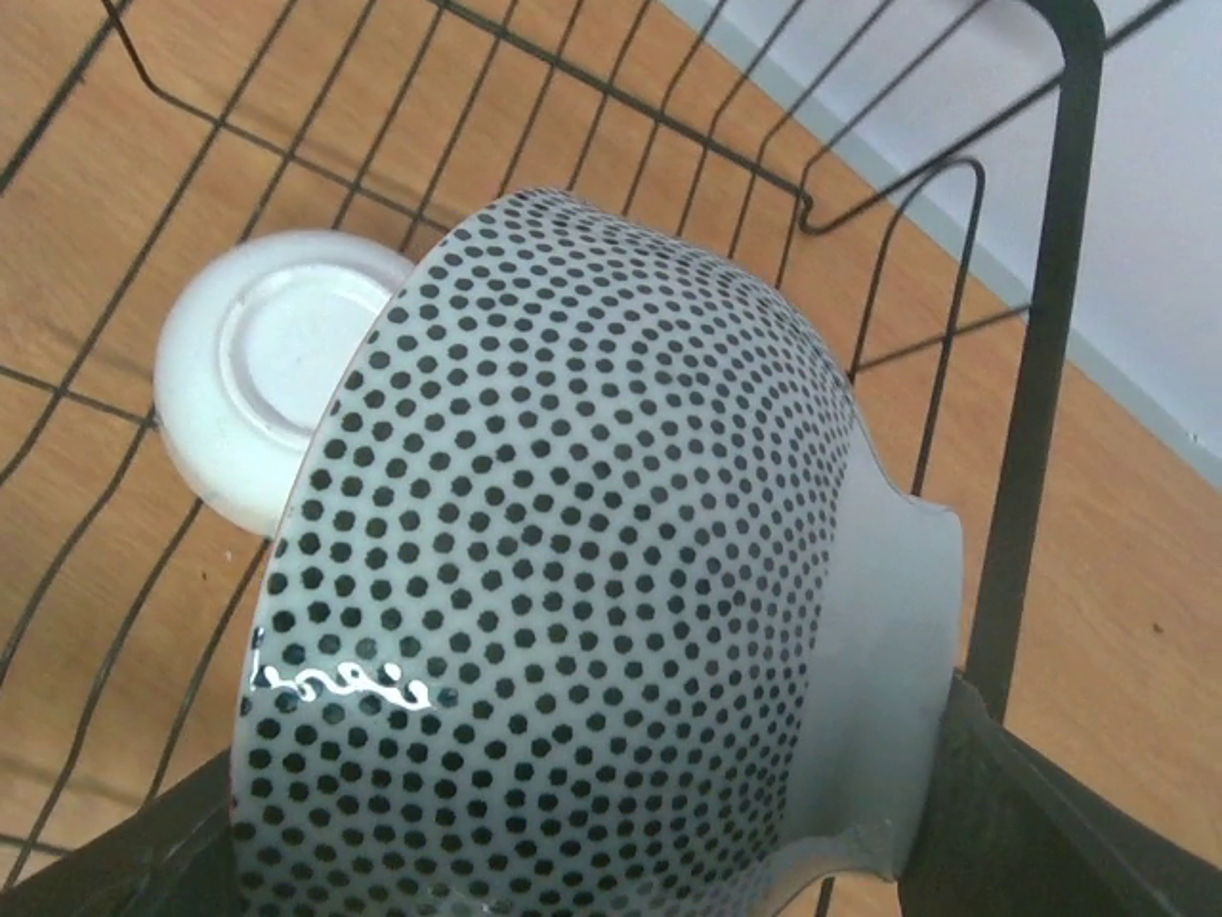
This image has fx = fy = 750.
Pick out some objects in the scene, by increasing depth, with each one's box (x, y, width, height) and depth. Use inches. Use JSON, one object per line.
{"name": "small white bowl", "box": [155, 229, 259, 308], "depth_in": 8.9}
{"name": "black wire dish rack", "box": [0, 0, 1174, 890], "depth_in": 12.8}

